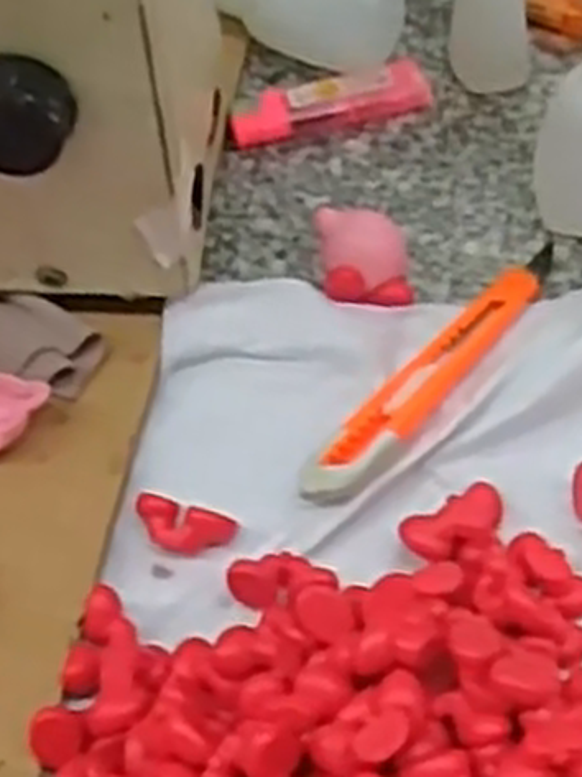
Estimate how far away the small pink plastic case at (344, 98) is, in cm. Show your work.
Opposite edges: (230, 127), (429, 83)
Physical size ≈ 8.1 cm
Size in the image = √((429 - 230)² + (127 - 83)²) = 204 px
Focal length ≈ 1310 px
Depth = focal length × physical size / size in the image = 1310 × 8.1 / 204 = 52.0 cm
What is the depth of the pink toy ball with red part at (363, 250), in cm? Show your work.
Opposite edges: (320, 256), (408, 256)
Physical size ≈ 3.0 cm
Size in the image = 408 - 320 = 88 px
Depth = focal length × physical size / size in the image = 1310 × 3.0 / 88 = 44.7 cm
